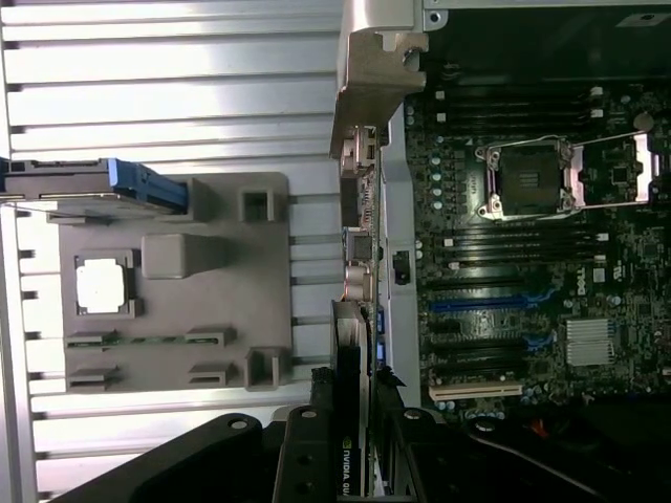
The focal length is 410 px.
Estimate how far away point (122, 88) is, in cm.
39.8
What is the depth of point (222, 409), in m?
0.41
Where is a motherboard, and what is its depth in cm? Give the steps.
Pixel: (541, 180)
Edge pixels: (537, 86), (537, 406)
Size in pixels = 406 - 86 = 320 px
True size ~ 30.6 cm
Depth = focal length * true size / size in pixels = 410 * 30.6 / 320 = 39.2 cm
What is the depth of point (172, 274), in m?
0.26
